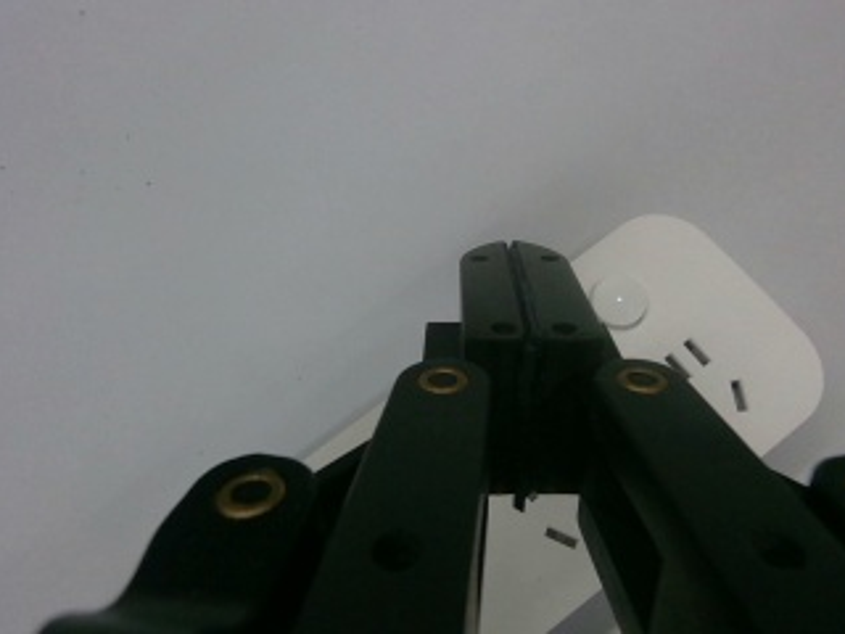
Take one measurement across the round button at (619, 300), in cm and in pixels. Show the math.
Real span ≈ 1.5 cm
Edge pixels: (604, 277), (635, 323)
Span in pixels = sqrt((635 - 604)^2 + (323 - 277)^2) = 55 px
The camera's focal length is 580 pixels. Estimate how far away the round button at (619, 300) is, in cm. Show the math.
Distance from the camera = focal length * real span / span in pixels = 580 * 1.5 / 55 = 15.8 cm
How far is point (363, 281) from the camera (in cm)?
19.7
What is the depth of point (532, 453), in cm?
8.4
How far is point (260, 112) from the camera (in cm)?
22.4
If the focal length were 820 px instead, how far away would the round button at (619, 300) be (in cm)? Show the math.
Distance from the camera = focal length * real span / span in pixels = 820 * 1.5 / 55 = 22.4 cm
